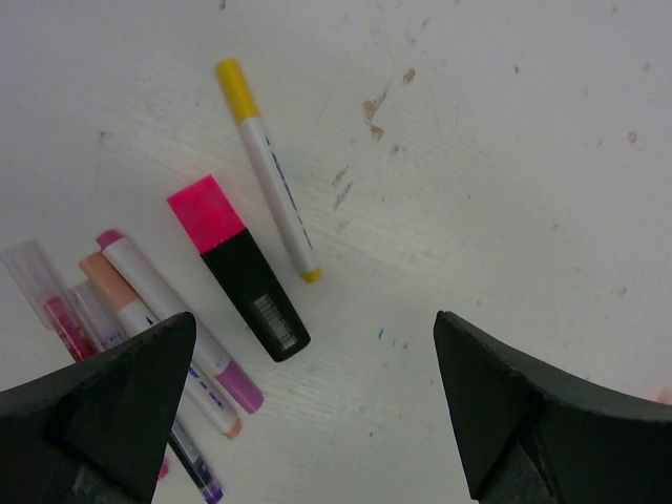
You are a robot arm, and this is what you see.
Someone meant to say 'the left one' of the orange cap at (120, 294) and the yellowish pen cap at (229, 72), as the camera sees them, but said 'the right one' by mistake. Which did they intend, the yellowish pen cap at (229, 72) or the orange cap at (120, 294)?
the orange cap
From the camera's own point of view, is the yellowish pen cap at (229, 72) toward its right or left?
left
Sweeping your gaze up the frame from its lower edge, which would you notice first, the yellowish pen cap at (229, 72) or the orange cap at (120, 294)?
the orange cap
